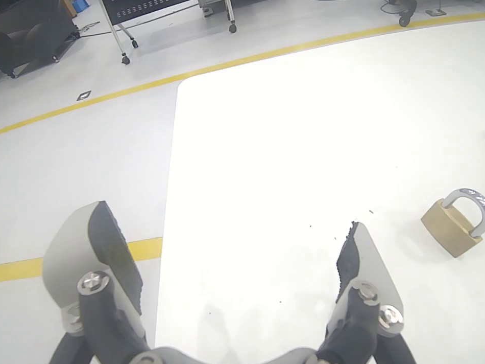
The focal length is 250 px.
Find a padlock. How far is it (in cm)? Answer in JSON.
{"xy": [448, 226], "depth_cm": 19.8}
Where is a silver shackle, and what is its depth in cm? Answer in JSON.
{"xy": [484, 205], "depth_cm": 16.2}
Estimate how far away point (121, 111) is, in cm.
175.3
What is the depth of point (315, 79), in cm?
37.2
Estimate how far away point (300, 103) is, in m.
0.348
